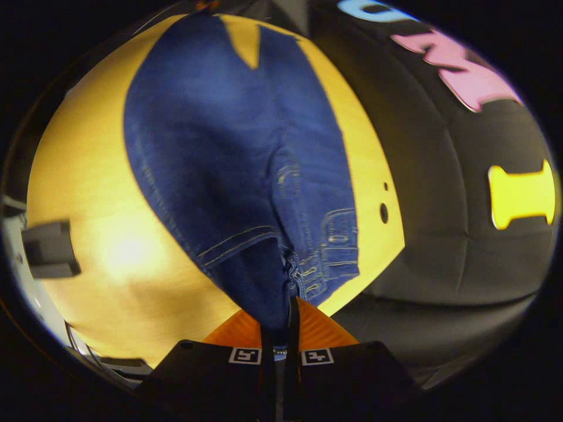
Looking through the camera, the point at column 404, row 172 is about 18 in away.
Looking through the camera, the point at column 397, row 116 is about 16 in away.
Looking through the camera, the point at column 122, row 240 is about 5 in away.
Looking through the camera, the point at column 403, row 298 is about 18 in away.
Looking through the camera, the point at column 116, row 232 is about 5 in away.
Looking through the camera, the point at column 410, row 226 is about 19 in away.
